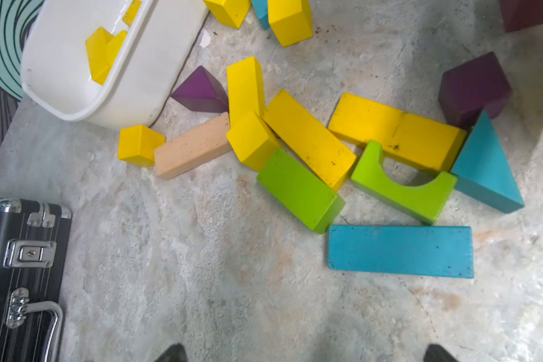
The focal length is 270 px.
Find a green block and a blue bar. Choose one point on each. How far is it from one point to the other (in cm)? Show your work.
Green block: at (302, 192), depth: about 19.1 cm
Blue bar: at (411, 250), depth: about 17.4 cm
Gap across the image: about 7.9 cm
Depth gap = 19.1 - 17.4 = 1.7 cm
Distance = sqrt(gap across the image^2 + depth gap^2) = sqrt(7.9^2 + 1.7^2) = 8.1 cm
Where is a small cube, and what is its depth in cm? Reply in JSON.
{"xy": [291, 25], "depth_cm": 22.8}
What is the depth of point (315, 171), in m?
0.204
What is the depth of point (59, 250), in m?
0.302
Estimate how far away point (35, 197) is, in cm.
35.1
